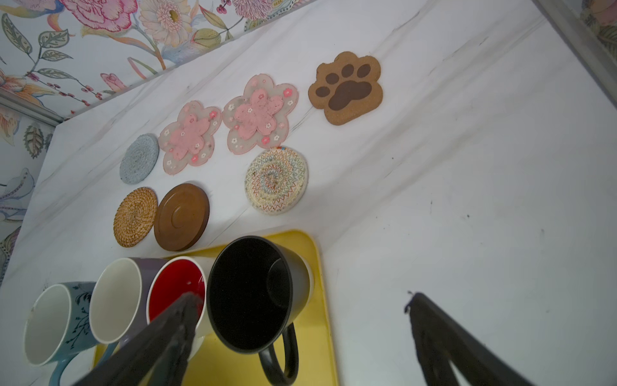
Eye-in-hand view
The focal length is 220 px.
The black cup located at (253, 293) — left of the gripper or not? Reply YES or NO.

YES

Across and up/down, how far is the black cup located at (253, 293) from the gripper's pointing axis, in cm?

5.2 left, 13.6 down

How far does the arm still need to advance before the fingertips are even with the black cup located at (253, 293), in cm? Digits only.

11.1

